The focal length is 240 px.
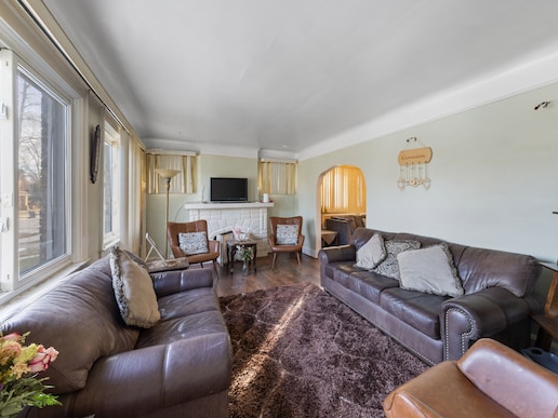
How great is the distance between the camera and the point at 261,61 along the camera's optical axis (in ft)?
6.50

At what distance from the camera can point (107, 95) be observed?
2.39 meters

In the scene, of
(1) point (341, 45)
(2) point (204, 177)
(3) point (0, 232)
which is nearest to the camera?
(3) point (0, 232)

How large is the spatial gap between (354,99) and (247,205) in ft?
10.1

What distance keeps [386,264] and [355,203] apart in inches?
162

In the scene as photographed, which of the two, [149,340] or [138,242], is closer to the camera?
[149,340]

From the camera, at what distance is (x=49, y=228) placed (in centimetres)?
187

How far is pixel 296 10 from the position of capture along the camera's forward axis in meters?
1.42

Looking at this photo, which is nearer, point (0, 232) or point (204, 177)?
point (0, 232)

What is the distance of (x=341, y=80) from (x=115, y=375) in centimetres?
267

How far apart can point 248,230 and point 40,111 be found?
374 cm

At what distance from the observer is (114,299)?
1.63m

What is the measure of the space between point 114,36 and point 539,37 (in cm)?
303

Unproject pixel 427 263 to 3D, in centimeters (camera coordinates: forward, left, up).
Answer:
(217, -143, -51)

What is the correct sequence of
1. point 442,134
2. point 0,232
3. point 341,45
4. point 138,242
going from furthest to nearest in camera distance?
point 138,242
point 442,134
point 341,45
point 0,232

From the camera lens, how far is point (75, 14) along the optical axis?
5.03 feet

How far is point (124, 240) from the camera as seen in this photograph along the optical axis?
3389 mm

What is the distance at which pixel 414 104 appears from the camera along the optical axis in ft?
9.00

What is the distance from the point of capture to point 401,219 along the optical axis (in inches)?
121

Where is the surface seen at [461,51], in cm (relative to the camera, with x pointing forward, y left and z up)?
(174, -143, 123)

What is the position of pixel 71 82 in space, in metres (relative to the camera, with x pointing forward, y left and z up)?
(1.87, 1.57, 0.97)

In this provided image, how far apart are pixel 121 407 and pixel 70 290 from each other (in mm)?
720

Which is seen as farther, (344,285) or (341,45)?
(344,285)
